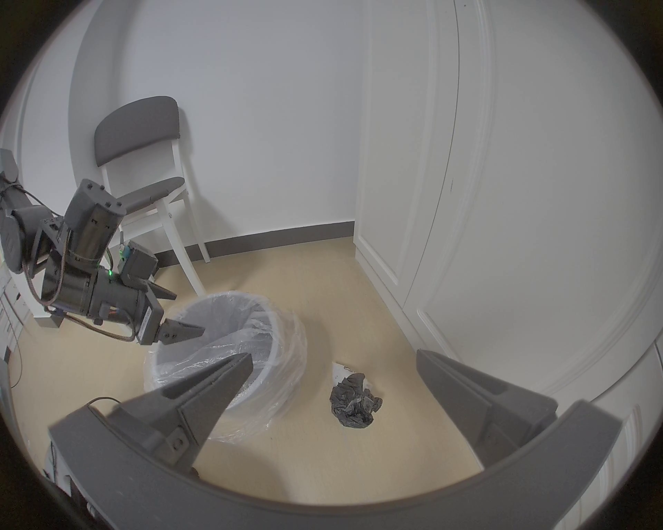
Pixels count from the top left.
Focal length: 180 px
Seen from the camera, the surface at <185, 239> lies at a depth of 73.9 centimeters.
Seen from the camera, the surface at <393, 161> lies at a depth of 40.2 centimeters.
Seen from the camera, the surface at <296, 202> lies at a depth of 82.1 centimeters.
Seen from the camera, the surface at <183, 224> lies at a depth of 69.7 centimeters.
